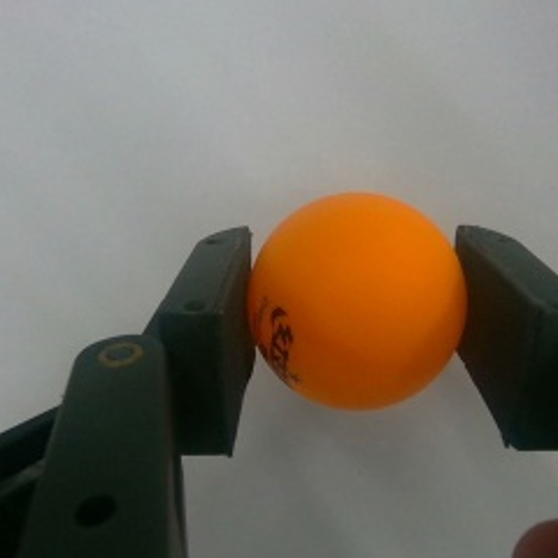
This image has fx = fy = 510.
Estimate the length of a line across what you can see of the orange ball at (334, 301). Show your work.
Actual size ≈ 3.8 cm
Opposite edges: (249, 301), (466, 301)
Apparent size = 466 - 249 = 217 px
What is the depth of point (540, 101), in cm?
13.2
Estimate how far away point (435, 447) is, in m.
0.133
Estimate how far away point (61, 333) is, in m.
0.140
